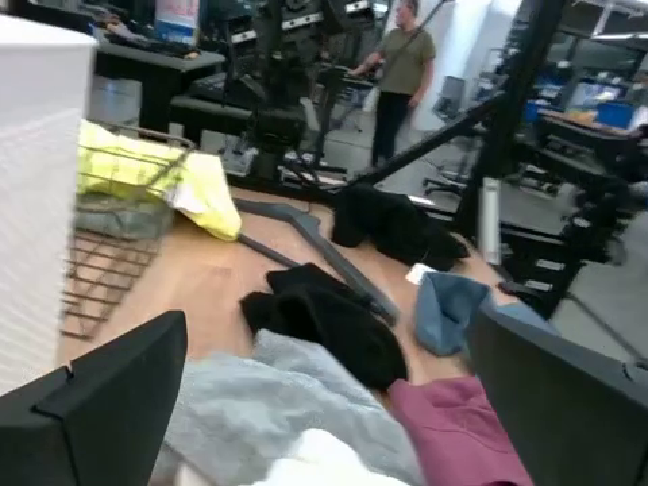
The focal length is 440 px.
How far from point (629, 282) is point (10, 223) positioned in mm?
4301

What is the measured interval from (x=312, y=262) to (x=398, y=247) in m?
0.139

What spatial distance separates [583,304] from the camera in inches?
118.85

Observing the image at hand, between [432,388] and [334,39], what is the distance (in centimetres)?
41.7

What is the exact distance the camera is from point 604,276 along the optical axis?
3627 millimetres

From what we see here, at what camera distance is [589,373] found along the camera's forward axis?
74 millimetres

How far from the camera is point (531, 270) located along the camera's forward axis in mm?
835

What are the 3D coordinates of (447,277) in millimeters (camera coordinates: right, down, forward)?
(126, 36, 464)

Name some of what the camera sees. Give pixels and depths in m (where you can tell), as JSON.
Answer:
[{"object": "person", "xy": [400, 68]}, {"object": "white cloth", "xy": [321, 459], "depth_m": 0.240}]

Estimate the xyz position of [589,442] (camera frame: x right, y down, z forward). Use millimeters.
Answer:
(43, 32, 74)

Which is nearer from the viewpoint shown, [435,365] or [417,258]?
[435,365]

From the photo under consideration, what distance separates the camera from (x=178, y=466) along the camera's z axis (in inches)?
9.20

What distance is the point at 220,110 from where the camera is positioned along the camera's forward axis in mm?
1025

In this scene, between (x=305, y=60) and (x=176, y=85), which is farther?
(x=176, y=85)

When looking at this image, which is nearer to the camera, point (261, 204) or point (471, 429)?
point (471, 429)

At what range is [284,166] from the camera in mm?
763

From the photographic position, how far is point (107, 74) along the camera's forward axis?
1004 millimetres

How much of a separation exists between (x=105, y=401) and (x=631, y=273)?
4587 mm
